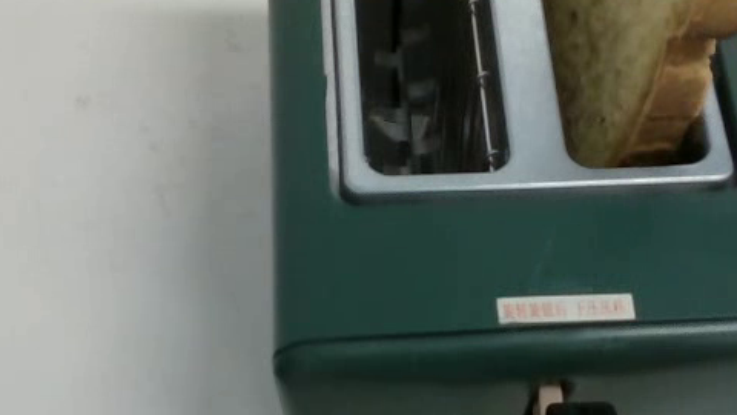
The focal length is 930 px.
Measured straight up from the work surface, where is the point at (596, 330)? about 0.157 m
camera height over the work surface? about 0.337 m
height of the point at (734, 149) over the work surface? about 0.155 m
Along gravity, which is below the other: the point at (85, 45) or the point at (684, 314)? the point at (85, 45)
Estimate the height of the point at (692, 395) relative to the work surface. about 0.129 m
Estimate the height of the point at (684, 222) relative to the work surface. about 0.158 m
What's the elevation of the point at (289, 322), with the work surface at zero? about 0.155 m
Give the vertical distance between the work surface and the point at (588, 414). about 0.160 m
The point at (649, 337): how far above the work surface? about 0.156 m
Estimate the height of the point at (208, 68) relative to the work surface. about 0.000 m
